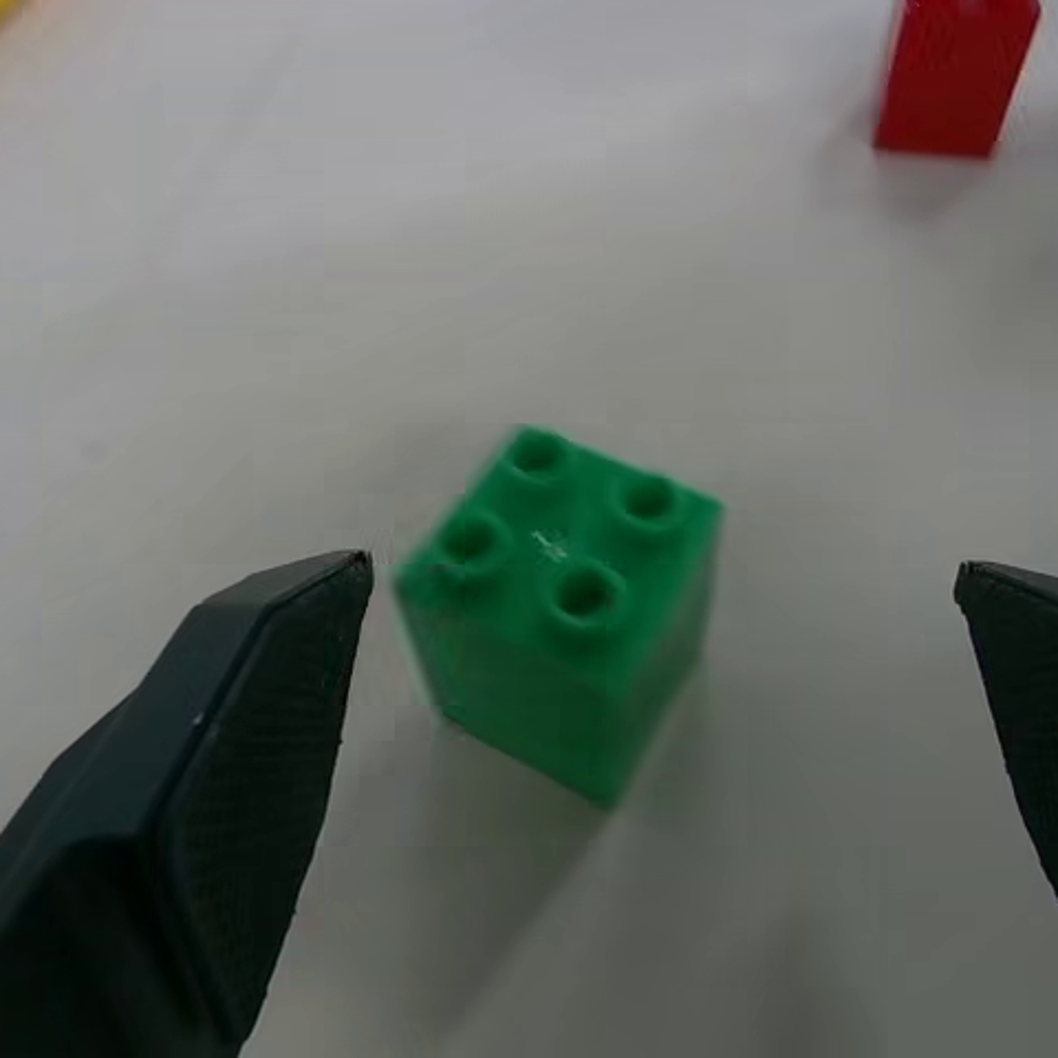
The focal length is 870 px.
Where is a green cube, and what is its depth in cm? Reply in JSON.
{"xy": [554, 600], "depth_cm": 10.7}
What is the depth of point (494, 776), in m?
0.130
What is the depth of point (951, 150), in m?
0.229
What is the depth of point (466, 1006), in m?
0.108
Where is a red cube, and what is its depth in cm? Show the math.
Position in the image: (962, 49)
Opposite edges: (890, 61), (1014, 85)
Apparent size = √((1014 - 890)² + (85 - 61)²) = 126 px
Real size ≈ 3.1 cm
Depth = focal length × real size / apparent size = 870 × 3.1 / 126 = 21.4 cm
